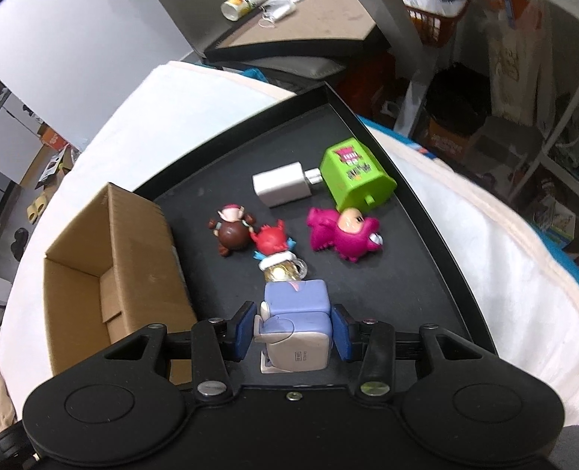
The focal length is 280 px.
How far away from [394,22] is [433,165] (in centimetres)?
21.6

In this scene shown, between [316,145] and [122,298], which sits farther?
[316,145]

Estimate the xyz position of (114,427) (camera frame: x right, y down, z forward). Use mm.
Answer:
(-35, 37, 37)

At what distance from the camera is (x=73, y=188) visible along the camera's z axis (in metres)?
0.447

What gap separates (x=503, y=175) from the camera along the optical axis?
2.182ft

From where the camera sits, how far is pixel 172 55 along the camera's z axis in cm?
125.4

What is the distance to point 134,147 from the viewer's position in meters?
0.412

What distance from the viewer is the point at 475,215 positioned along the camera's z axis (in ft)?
0.705

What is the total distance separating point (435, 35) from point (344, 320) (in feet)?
1.561

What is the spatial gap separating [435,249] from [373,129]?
15.0 centimetres

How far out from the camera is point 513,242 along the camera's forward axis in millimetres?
190

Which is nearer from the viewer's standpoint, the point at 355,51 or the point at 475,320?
the point at 475,320

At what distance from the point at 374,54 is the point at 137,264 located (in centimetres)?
43.2

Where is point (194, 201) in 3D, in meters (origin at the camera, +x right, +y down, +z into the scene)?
(-0.112, -0.040, 0.313)

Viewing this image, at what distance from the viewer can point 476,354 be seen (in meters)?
0.064

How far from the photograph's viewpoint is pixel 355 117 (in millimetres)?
253

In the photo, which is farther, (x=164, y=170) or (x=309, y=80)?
(x=309, y=80)

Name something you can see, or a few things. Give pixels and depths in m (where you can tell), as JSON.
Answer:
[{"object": "tray", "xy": [409, 279], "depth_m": 0.221}, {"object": "green cube", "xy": [355, 176], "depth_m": 0.213}, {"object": "clear mug", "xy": [277, 251]}, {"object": "box", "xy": [111, 271]}, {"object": "magenta dinosaur", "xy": [344, 234], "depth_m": 0.217}, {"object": "white charger", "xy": [283, 184], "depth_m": 0.247}]
